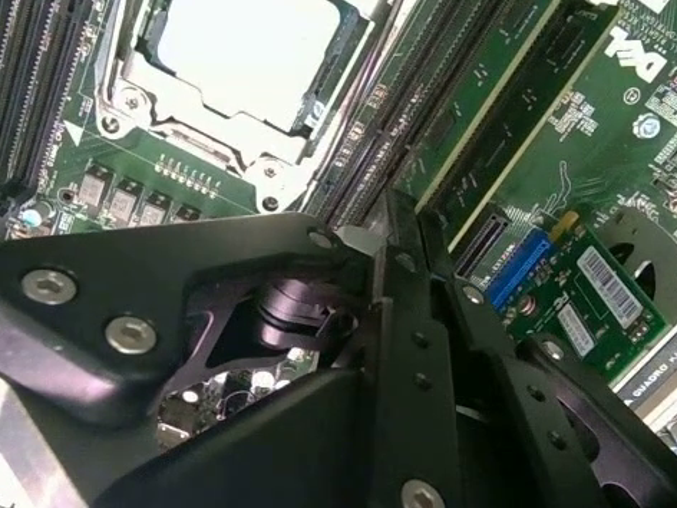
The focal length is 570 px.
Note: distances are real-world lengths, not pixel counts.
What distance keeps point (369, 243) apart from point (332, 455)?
7.1cm

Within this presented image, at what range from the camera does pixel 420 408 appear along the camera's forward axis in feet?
0.258

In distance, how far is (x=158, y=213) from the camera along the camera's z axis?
195 millimetres

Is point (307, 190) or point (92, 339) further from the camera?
point (307, 190)

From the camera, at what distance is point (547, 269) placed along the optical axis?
7.11 inches

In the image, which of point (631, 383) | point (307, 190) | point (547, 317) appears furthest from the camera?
point (307, 190)

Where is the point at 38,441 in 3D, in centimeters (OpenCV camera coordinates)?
(-3.5, 2.2, 6.7)

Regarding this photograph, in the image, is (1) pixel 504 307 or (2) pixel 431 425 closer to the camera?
(2) pixel 431 425

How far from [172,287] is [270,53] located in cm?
10.1

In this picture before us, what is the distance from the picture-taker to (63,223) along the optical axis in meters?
0.201

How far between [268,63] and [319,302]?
0.084 m

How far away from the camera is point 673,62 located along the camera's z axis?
166 mm

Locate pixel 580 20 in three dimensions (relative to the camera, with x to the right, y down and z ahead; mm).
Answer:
(64, -62, 148)

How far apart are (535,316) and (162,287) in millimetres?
128

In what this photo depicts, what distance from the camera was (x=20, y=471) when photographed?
7.1 cm

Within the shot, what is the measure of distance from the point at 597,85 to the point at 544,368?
10.1cm

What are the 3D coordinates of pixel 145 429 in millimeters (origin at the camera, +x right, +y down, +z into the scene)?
(-24, 22, 73)

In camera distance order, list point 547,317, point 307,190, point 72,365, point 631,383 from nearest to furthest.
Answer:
1. point 72,365
2. point 631,383
3. point 547,317
4. point 307,190

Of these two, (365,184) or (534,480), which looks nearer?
(534,480)

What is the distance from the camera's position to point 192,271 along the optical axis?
89mm

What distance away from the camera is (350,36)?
162 mm

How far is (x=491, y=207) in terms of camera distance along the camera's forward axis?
18.9 centimetres

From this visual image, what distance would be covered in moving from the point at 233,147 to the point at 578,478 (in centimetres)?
13.9
